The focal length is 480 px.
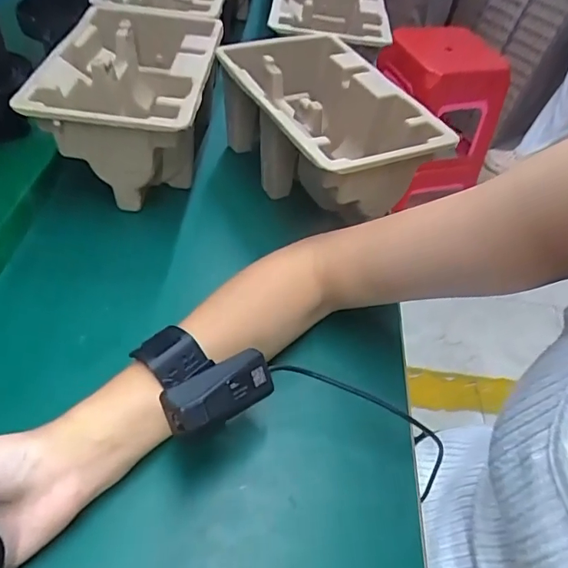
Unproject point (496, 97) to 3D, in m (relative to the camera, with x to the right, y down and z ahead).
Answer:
(0.566, -0.499, 1.286)

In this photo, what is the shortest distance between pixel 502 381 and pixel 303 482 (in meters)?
1.05

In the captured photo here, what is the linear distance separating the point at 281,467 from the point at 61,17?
606 millimetres

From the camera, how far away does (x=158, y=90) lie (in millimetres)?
545

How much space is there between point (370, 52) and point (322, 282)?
34.2cm

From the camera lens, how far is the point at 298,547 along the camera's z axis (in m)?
0.31

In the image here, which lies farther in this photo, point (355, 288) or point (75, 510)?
point (355, 288)

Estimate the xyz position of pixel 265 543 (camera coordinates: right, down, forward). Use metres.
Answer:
(-0.012, 0.164, 0.305)

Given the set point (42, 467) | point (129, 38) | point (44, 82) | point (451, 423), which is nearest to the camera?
point (42, 467)

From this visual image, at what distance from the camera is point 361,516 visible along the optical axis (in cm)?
32.1

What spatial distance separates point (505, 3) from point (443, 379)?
3.766 feet

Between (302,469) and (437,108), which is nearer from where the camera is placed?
(302,469)

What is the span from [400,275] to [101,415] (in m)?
0.22

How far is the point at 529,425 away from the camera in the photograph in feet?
0.85

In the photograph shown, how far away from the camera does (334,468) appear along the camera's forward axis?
340 mm

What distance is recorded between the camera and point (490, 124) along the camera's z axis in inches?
52.08

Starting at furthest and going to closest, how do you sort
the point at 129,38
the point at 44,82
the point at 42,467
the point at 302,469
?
1. the point at 129,38
2. the point at 44,82
3. the point at 302,469
4. the point at 42,467

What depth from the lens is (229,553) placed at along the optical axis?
297 mm

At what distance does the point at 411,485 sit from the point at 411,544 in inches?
1.45

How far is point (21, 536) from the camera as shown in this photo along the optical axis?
0.26 metres

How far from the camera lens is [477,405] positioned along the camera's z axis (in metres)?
1.22

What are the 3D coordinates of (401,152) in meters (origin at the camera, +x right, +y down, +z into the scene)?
(0.098, -0.110, 0.402)

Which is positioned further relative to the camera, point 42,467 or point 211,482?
point 211,482
